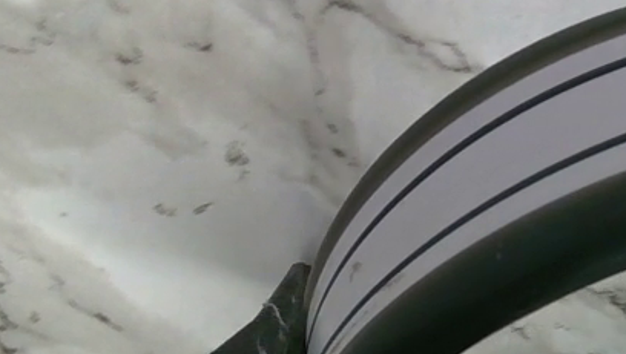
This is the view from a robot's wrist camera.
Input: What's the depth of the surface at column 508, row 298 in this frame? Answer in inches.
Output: 2.5
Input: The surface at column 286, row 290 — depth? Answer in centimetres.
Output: 12.1
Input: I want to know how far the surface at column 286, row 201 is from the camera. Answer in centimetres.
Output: 14.2
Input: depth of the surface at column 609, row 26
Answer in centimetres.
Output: 8.2
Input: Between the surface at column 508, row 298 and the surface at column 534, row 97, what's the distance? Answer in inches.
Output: 1.0
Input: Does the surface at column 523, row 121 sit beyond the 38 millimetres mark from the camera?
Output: yes
